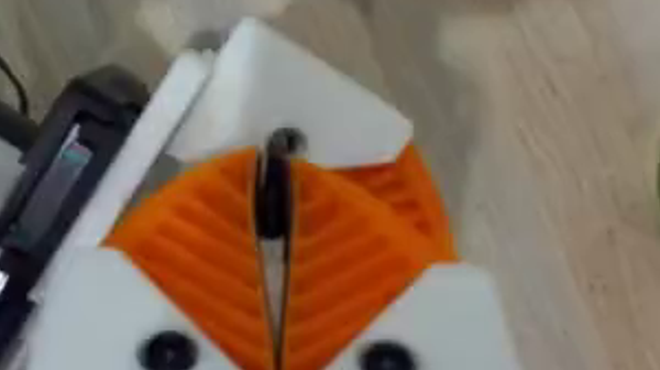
<question>From the camera, how far is the holder near (267, 78) (centimeters)? Just the number.</question>
<answer>19.7</answer>
<question>How far back from the lens is the surface at (619, 351) (centimeters)? Just the number.</question>
<answer>41.3</answer>
<question>Judging from the image, how far is the surface at (16, 64) from the holder near (267, 78) (centimeters)? Just the number.</question>
<answer>22.4</answer>
